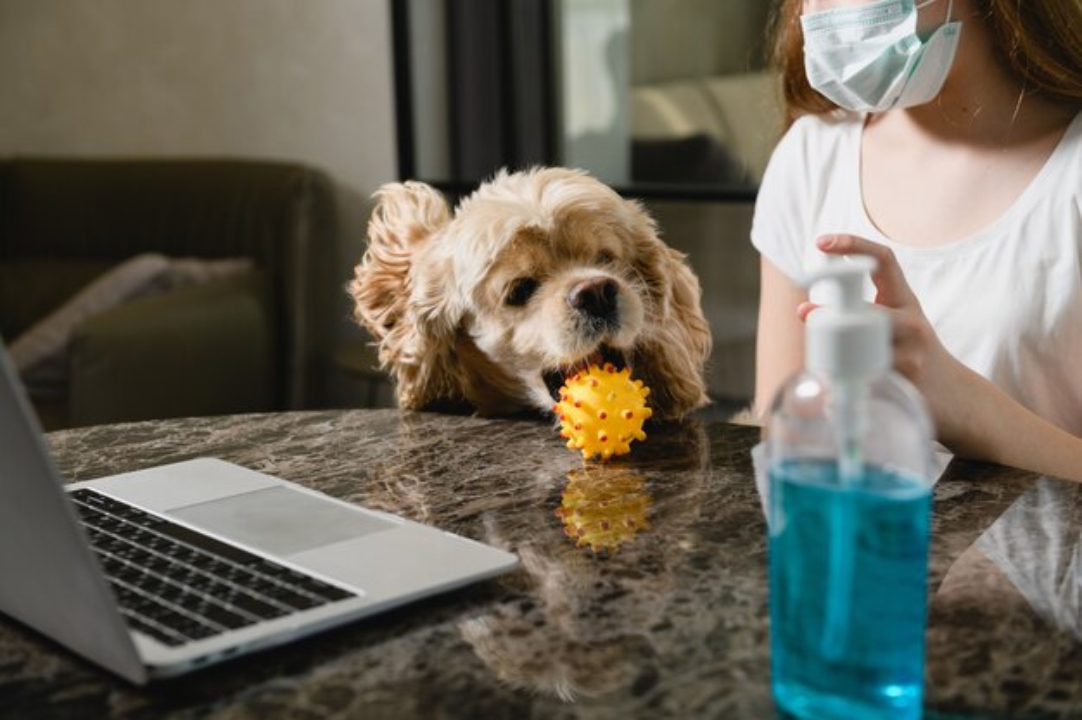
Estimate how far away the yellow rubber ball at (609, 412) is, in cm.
122.1
